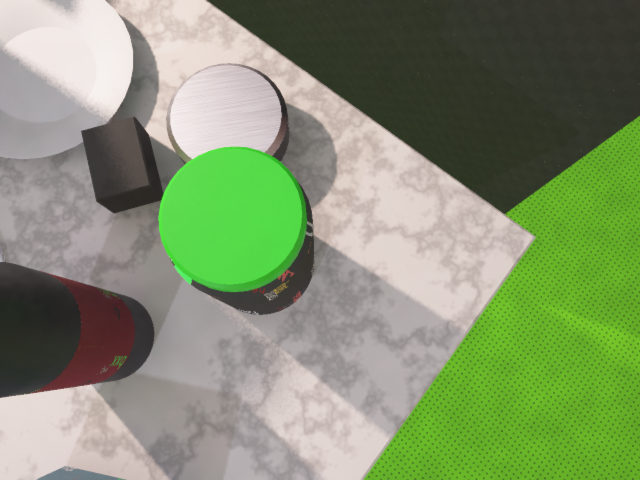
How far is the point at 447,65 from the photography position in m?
0.51

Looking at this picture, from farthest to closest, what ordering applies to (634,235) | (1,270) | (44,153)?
1. (634,235)
2. (44,153)
3. (1,270)

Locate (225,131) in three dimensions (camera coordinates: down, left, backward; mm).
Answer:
(-75, 65, -358)

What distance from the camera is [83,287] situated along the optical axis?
280 millimetres

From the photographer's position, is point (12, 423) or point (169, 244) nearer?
point (169, 244)

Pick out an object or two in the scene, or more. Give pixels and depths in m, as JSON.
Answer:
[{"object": "block", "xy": [122, 165], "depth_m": 0.354}, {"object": "jar", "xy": [239, 229], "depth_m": 0.240}]

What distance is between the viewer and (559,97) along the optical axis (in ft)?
1.44

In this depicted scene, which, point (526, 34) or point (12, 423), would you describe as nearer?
point (12, 423)

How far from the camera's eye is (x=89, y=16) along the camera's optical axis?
1.319ft

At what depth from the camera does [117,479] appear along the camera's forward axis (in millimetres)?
339

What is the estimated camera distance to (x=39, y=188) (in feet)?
1.26

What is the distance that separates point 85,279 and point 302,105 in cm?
20.5

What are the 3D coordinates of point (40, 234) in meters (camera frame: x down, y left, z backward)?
(-0.004, 0.203, -0.378)

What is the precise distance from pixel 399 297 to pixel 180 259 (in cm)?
18.2

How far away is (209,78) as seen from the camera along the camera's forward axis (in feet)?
1.20

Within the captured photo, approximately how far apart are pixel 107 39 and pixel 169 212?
0.754 ft

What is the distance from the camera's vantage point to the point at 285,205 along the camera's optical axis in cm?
24.3

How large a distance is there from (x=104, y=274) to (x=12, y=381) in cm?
16.1
